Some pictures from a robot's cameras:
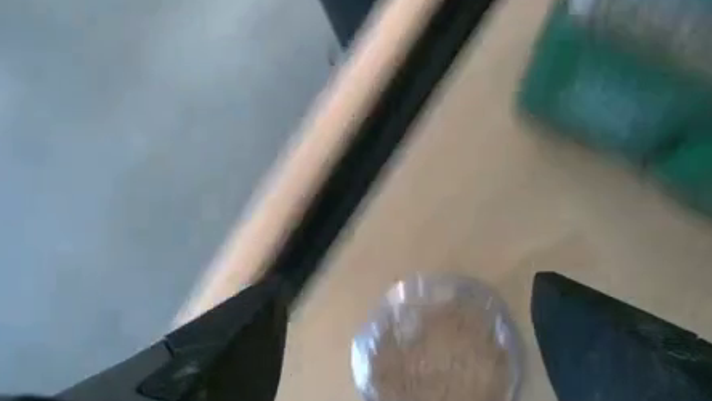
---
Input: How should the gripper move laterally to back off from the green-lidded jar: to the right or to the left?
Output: Left
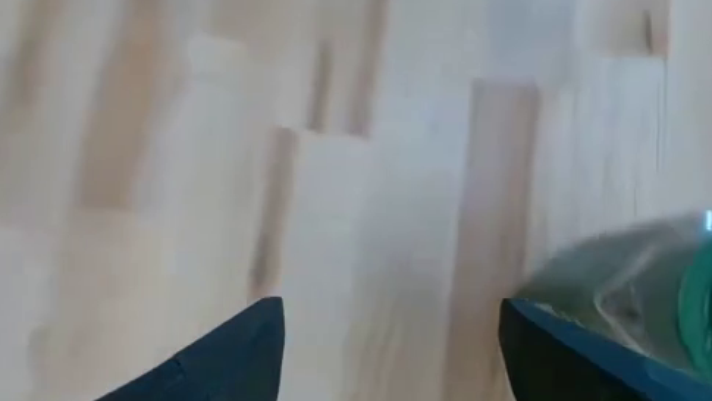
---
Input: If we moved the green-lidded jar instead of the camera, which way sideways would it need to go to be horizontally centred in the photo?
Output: Left
